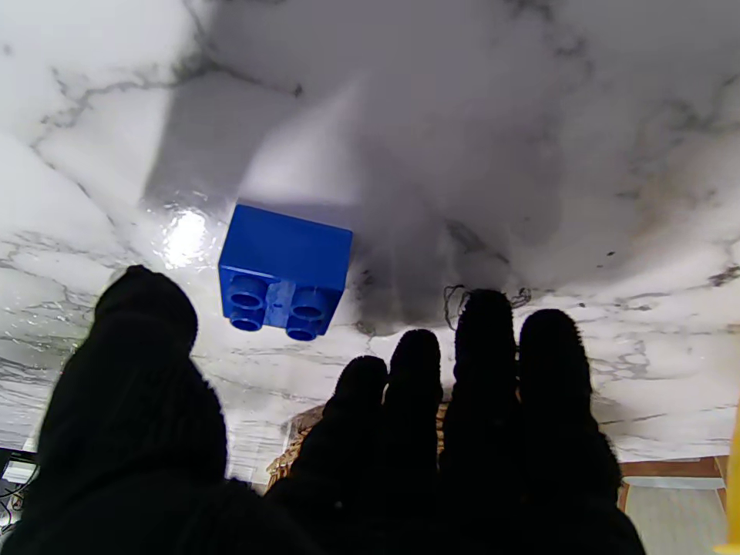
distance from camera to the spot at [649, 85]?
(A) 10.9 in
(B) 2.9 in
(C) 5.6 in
B
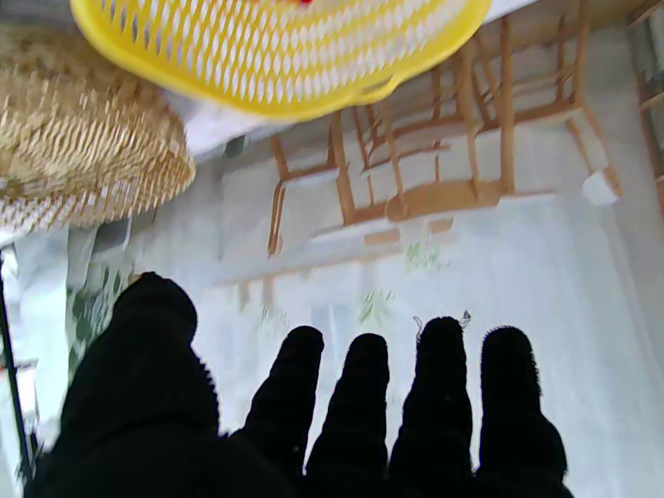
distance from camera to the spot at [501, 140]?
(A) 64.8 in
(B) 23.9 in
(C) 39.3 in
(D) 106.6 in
B
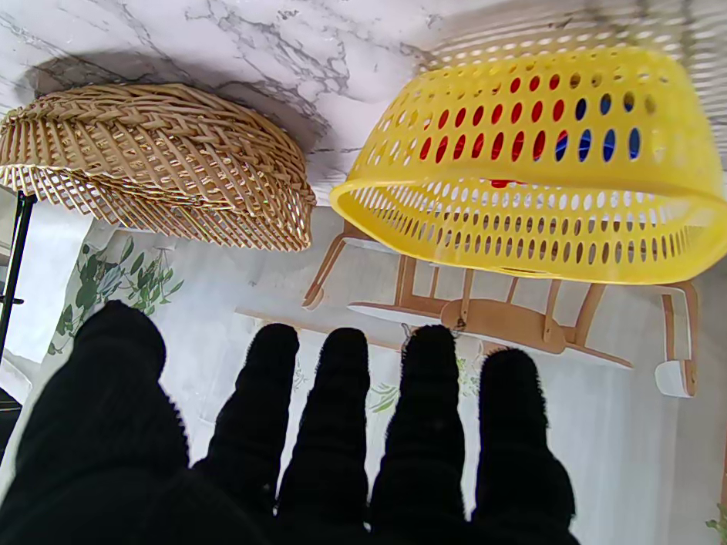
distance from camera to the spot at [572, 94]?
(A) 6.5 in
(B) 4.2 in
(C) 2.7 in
A
